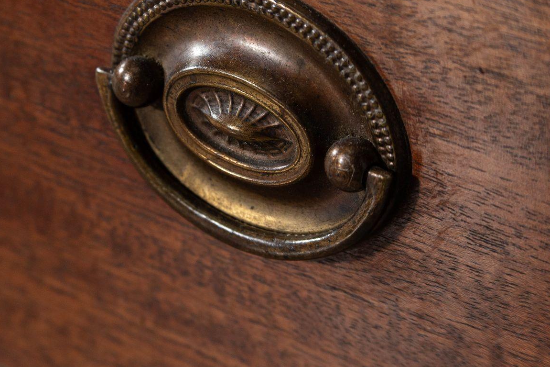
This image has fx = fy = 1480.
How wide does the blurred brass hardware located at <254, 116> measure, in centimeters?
About 7.1 centimeters.
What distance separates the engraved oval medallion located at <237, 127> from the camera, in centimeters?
About 32.1 centimeters.
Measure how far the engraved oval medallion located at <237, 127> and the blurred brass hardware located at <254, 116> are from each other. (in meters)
Approximately 0.005 meters.
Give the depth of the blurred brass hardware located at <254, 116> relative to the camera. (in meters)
Maybe 0.319 meters.
